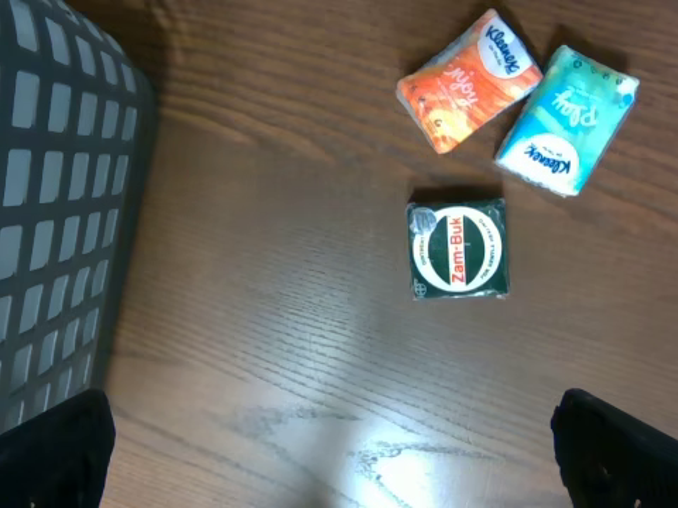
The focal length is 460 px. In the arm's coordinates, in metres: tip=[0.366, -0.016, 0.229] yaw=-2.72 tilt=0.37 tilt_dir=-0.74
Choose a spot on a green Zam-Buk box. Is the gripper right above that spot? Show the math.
Green Zam-Buk box: pixel (458, 232)
Spot straight below the gripper: (378, 262)
Error right in the picture ≈ 0.052 m
Error up in the picture ≈ 0.025 m
Picture right, in the arm's axes = (cos(yaw), sin(yaw)) = (cos(-2.72), sin(-2.72)) = (-0.912, -0.409)
Picture up, in the arm's axes = (-sin(yaw), cos(yaw)) = (0.409, -0.912)
Move = error right × picture right + error up × picture up = 0.052 × (-0.912, -0.409) + 0.025 × (0.409, -0.912) = (-0.037, -0.044) m
Goal = tip + move = (0.366, -0.016) + (-0.037, -0.044) = (0.329, -0.060) m
Distance to move = √((-0.037)² + (-0.044)²) = 0.057 m
Lined up (within 0.02 m)? 0.057 ≥ 0.02, so no
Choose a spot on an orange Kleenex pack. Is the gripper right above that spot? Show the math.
Orange Kleenex pack: pixel (483, 72)
Spot straight below the gripper: (378, 262)
Error right in the picture ≈ 0.061 m
Error up in the picture ≈ 0.119 m
Picture right, in the arm's axes = (cos(yaw), sin(yaw)) = (cos(-2.72), sin(-2.72)) = (-0.912, -0.409)
Picture up, in the arm's axes = (-sin(yaw), cos(yaw)) = (0.409, -0.912)
Move = error right × picture right + error up × picture up = 0.061 × (-0.912, -0.409) + 0.119 × (0.409, -0.912) = (-0.007, -0.133) m
Goal = tip + move = (0.366, -0.016) + (-0.007, -0.133) = (0.359, -0.149) m
Distance to move = √((-0.007)² + (-0.133)²) = 0.133 m
Lined up (within 0.02 m)? 0.133 ≥ 0.02, so no
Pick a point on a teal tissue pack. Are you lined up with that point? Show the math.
Teal tissue pack: pixel (584, 98)
Spot straight below the gripper: (378, 262)
Error right in the picture ≈ 0.118 m
Error up in the picture ≈ 0.105 m
Picture right, in the arm's axes = (cos(yaw), sin(yaw)) = (cos(-2.72), sin(-2.72)) = (-0.912, -0.409)
Picture up, in the arm's axes = (-sin(yaw), cos(yaw)) = (0.409, -0.912)
Move = error right × picture right + error up × picture up = 0.118 × (-0.912, -0.409) + 0.105 × (0.409, -0.912) = (-0.065, -0.144) m
Goal = tip + move = (0.366, -0.016) + (-0.065, -0.144) = (0.301, -0.160) m
Distance to move = √((-0.065)² + (-0.144)²) = 0.158 m
Lined up (within 0.02 m)? 0.158 ≥ 0.02, so no
